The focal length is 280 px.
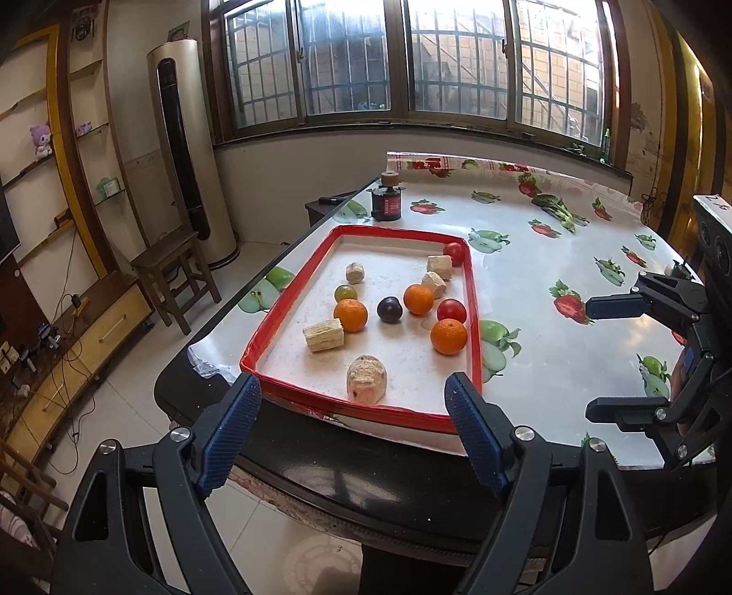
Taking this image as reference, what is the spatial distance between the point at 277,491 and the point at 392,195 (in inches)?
19.29

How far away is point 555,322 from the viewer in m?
0.285

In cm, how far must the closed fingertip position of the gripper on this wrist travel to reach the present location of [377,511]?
11.8

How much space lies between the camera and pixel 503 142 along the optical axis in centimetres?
114.5

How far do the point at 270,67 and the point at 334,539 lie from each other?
102.73 inches

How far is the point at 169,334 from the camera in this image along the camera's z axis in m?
1.416

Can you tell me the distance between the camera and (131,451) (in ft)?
0.191

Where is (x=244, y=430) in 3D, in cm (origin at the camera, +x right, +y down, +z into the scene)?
(-4.0, 4.8, 9.2)

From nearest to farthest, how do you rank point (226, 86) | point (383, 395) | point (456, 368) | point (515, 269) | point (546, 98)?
point (383, 395)
point (456, 368)
point (515, 269)
point (546, 98)
point (226, 86)

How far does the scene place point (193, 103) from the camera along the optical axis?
128.3 cm

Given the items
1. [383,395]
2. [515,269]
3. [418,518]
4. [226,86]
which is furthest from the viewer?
[226,86]

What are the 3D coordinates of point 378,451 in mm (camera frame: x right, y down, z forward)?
(20, 116, 193)

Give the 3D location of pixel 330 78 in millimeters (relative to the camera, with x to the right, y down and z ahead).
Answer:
(-141, -1440, 1413)

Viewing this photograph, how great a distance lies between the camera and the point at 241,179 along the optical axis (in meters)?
1.852

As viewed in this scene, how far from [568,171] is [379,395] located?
160.2cm

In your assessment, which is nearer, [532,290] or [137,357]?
[532,290]

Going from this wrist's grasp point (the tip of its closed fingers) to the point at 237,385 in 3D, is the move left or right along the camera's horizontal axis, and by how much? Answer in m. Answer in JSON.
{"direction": "left", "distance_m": 0.044}

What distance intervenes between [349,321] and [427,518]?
194 millimetres

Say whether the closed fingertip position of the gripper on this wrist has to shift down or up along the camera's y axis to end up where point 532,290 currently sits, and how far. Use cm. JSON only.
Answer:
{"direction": "up", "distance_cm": 4.8}

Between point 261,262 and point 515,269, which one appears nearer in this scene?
point 515,269

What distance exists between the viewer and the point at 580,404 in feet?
0.645

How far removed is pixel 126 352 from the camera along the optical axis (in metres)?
1.302

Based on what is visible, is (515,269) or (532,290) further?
(515,269)

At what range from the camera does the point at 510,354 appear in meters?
0.260

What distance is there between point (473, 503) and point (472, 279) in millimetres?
247

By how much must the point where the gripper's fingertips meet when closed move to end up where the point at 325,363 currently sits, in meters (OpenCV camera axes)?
(-0.025, 0.025, 0.132)

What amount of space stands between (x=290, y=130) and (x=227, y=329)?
5.508 feet
